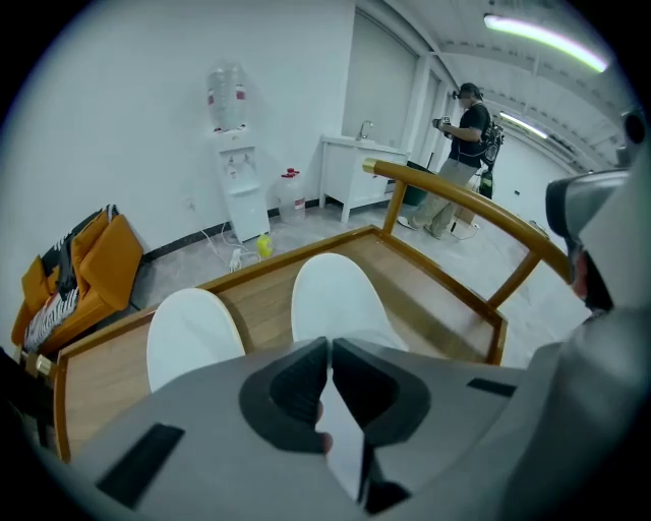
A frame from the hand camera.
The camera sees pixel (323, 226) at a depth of 1.51 meters.
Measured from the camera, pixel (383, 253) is 0.25 meters away.
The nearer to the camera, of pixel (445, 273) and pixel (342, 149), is pixel (445, 273).
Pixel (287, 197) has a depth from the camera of 1.31 meters.
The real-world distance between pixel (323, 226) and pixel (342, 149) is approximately 0.75 meters.
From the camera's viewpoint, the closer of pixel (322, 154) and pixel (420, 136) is pixel (322, 154).
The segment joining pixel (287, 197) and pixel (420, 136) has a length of 2.93 meters.
